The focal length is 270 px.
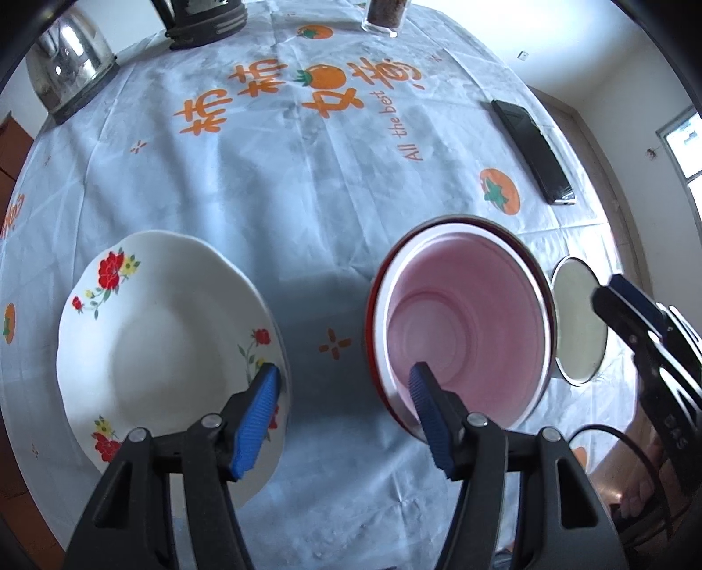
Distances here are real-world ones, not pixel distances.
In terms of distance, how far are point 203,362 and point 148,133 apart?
0.247 m

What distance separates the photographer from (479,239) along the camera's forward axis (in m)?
0.133

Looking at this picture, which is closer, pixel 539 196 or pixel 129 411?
pixel 129 411

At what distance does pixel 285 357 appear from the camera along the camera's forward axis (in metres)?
0.127

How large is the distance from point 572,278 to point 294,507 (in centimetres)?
29.8

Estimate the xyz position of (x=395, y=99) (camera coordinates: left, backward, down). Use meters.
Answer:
(-0.054, -0.219, -0.209)

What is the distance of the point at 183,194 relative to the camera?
0.177 m

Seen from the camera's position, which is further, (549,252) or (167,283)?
(549,252)

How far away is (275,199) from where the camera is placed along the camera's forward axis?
0.184 metres

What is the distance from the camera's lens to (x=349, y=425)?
16.4 cm

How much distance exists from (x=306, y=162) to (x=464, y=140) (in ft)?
0.542

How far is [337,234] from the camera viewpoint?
185 millimetres

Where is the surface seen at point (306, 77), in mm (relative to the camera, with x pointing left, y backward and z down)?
(40, -213, -239)

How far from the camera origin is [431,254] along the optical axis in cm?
13.9

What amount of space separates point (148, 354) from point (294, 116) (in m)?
0.228

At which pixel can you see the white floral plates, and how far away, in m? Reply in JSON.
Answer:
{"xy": [171, 333], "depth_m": 0.144}

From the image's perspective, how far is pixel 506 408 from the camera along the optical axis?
127mm

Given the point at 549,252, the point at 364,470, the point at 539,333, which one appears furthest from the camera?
the point at 549,252
